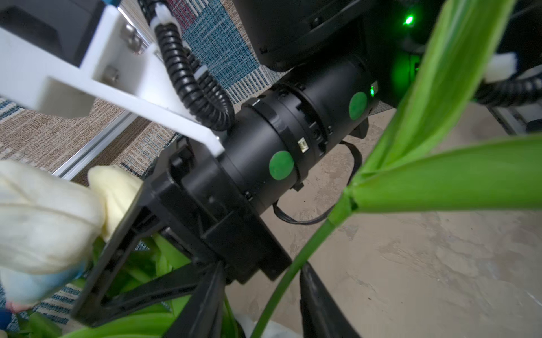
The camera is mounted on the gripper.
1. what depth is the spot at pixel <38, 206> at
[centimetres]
The depth is 7.1 centimetres.
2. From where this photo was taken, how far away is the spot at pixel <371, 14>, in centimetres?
It's roughly 9.5 centimetres from the lens.
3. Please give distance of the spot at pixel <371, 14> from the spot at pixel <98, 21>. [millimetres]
Close to 119 millimetres.
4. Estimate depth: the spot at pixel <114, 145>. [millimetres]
That's 514 millimetres.
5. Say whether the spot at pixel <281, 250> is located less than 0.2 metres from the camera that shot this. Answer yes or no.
yes
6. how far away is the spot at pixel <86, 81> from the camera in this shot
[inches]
About 2.7 inches.
